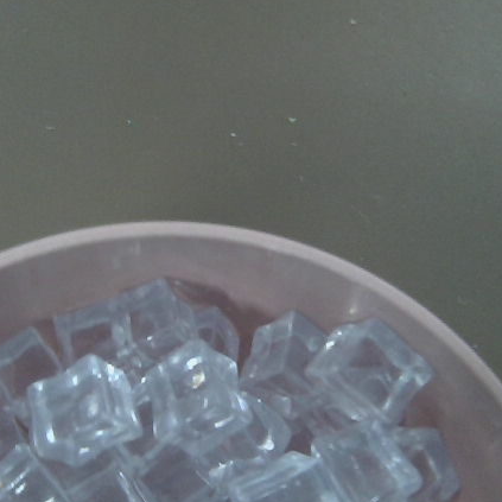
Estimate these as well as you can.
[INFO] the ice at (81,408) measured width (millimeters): 32
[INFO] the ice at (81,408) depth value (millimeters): 168
